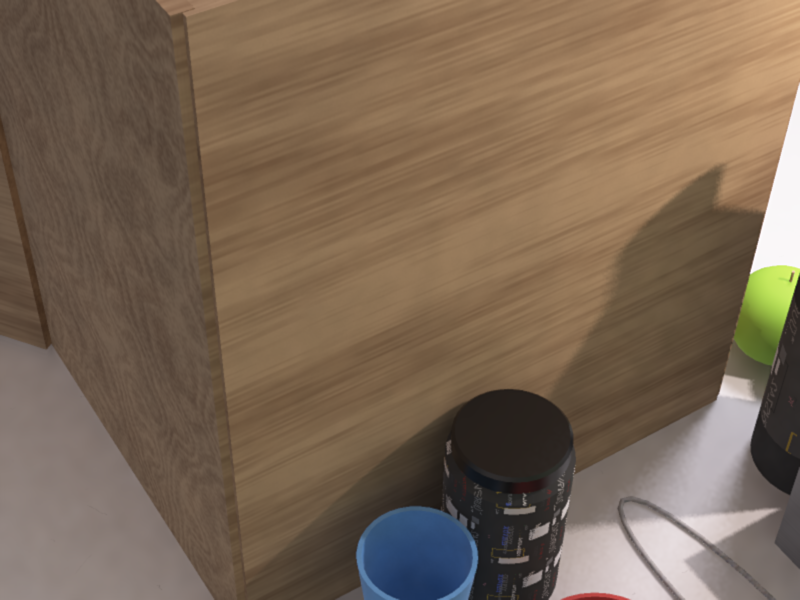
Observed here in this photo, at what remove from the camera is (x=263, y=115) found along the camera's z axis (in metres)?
0.642

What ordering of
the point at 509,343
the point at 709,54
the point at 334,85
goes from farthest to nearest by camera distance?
1. the point at 509,343
2. the point at 709,54
3. the point at 334,85

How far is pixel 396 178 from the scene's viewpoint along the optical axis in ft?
2.355

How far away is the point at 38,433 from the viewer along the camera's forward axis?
1.039m

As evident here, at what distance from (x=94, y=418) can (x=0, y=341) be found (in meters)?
0.116

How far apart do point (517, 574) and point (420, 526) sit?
7.1 centimetres

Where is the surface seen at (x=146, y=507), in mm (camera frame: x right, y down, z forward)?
(-178, 146, 992)

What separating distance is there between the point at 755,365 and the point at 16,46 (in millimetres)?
603

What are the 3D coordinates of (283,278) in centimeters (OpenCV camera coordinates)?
(-5.9, -1.1, 71.7)

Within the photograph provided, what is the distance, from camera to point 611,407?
3.244 ft

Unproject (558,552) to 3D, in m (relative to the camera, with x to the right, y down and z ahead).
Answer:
(0.102, 0.162, 0.905)

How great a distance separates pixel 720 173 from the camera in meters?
0.883

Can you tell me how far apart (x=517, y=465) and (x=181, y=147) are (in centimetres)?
30.8

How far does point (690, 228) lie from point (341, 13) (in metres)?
0.354

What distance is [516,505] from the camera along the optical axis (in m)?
0.838

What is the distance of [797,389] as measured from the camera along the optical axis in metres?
0.948

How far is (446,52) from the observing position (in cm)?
68.2

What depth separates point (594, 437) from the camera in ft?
3.287

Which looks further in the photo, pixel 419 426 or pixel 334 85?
pixel 419 426

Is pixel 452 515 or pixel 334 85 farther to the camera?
pixel 452 515

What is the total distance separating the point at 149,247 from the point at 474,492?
0.247 m

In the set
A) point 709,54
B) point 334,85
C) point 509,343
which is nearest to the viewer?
point 334,85

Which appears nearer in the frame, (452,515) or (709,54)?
(709,54)
